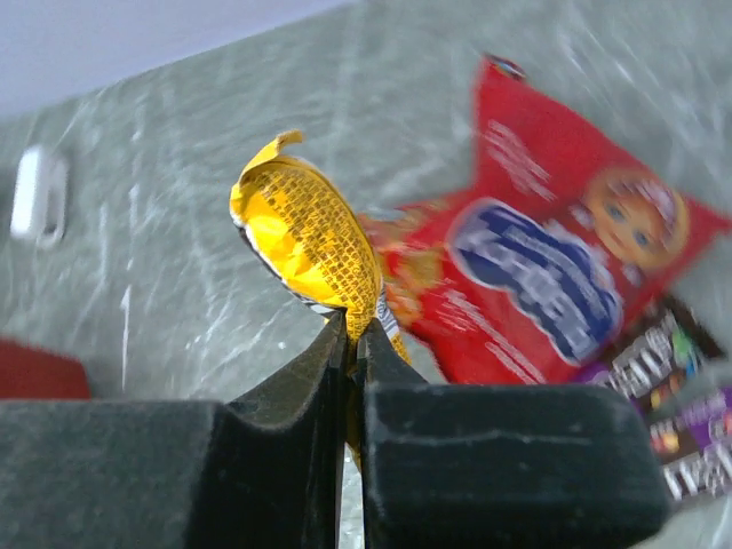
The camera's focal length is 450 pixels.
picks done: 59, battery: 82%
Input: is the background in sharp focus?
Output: No, the background is noticeably blurry.
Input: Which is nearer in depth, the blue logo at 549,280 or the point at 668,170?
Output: the blue logo at 549,280
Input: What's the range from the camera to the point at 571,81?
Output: about 38.7 cm
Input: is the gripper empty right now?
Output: No, it's holding something.
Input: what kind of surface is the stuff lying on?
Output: It's a grey surface with lighter, marble-like streaks.
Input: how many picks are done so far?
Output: 59 picks are done so far.
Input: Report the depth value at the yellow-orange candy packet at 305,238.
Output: about 12.2 cm
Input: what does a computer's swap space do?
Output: It uses disk storage to hold memory pages when RAM runs short.
